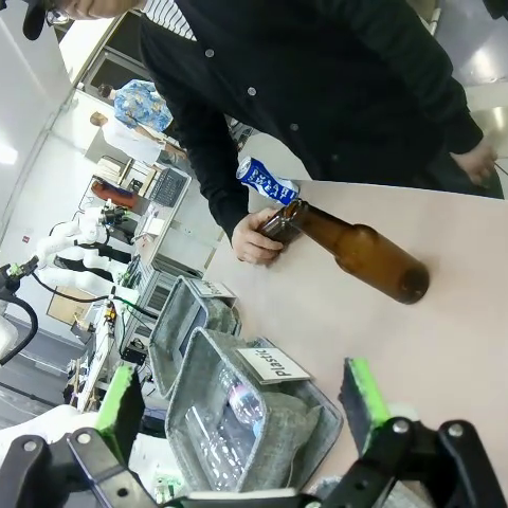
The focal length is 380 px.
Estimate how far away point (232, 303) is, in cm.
84.3
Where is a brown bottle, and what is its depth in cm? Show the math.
Pixel: (362, 251)
Edge pixels: (342, 268), (369, 227)
Size in pixels = √((369 − 342)² + (268 − 227)²) = 49 px
Physical size ≈ 5.1 cm
Depth = focal length × physical size / size in pixels = 380 × 5.1 / 49 = 39.6 cm
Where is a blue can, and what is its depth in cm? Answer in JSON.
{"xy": [251, 174], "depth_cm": 75.1}
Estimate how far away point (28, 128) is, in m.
4.091
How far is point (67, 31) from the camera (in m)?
4.168
